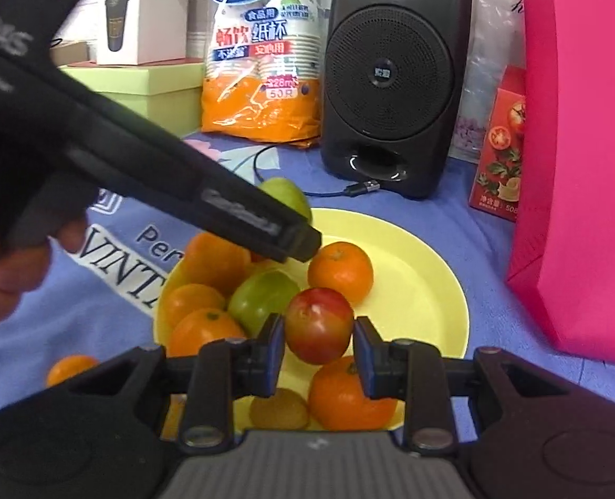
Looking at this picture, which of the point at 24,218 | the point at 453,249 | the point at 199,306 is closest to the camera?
the point at 24,218

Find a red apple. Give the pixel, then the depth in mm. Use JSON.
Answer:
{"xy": [319, 324], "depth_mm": 130}

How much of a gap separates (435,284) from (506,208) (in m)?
0.131

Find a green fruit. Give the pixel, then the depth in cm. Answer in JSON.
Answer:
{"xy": [263, 299], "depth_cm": 20.1}

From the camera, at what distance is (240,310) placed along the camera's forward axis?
0.655ft

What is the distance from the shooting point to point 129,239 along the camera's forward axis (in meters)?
0.283

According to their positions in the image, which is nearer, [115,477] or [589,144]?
[115,477]

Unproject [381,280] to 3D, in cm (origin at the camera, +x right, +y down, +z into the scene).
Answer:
(4.9, 2.1, 26.0)

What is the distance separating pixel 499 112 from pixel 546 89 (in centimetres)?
8.1

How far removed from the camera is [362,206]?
33.0cm

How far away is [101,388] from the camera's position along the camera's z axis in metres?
0.074

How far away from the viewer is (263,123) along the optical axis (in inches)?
16.14

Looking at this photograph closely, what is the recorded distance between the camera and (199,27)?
491 mm

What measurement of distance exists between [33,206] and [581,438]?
0.503 ft

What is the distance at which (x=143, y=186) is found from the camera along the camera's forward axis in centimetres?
10.1

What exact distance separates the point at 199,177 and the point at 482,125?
0.396 m

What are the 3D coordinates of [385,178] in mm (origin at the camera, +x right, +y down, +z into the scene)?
(72, -65, 349)

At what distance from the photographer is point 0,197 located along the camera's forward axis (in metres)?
0.095

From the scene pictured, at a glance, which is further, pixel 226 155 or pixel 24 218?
pixel 226 155
